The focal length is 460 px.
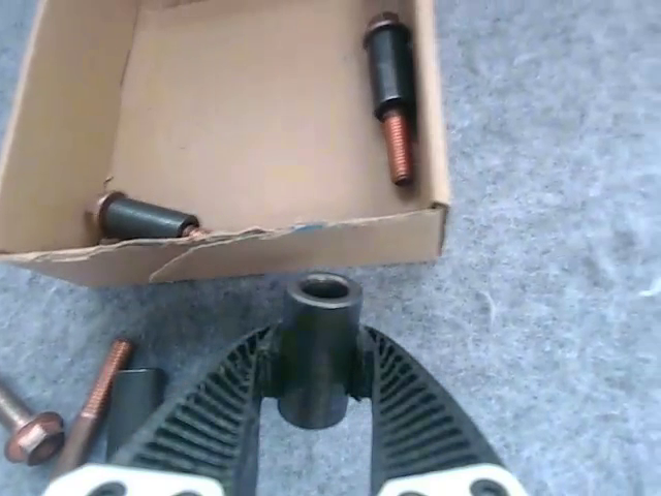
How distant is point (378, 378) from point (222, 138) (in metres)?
0.146

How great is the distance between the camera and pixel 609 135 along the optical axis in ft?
0.599

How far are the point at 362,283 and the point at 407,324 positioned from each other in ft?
0.077

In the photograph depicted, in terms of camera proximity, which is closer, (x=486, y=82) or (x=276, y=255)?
(x=276, y=255)

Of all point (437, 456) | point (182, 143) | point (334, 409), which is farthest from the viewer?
point (182, 143)

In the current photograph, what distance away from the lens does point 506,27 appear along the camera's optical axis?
206 millimetres

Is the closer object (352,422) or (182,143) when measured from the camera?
(352,422)

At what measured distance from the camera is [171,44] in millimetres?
234

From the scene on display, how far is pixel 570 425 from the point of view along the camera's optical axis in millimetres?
153

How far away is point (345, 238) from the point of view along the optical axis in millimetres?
147

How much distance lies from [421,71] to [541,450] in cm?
12.9

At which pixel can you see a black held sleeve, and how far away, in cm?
[315, 389], 11.5 cm

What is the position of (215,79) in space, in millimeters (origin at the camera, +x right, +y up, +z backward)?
(-61, 81, -223)

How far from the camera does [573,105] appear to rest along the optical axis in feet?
0.620

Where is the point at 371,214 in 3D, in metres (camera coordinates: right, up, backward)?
(0.012, 0.014, -0.187)

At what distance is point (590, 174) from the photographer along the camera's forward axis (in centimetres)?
17.9

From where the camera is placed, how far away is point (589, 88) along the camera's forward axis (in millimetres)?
190

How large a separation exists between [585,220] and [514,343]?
0.054 meters
